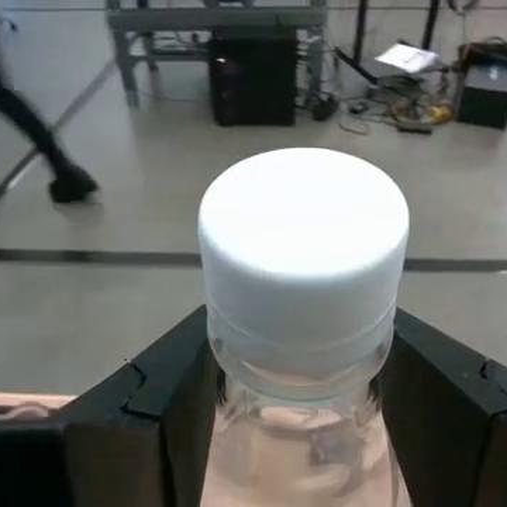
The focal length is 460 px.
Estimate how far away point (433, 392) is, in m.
0.08
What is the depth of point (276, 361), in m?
0.07
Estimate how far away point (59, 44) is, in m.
3.88
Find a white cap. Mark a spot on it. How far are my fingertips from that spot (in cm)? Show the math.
Where the fingertips would meet: pixel (304, 328), depth ≈ 10.9 cm
White cap: pixel (304, 211), depth ≈ 6.8 cm
Forward = object depth − fingertip depth = 6.8 − 10.9 = -4.1 cm
Right of the fingertips ≈ -0.4 cm
Down from the fingertips ≈ -2.4 cm
Distance = √(forward² + right² + down²) = √((-4.1)² + (-0.4)² + (-2.4)²) = 4.8 cm
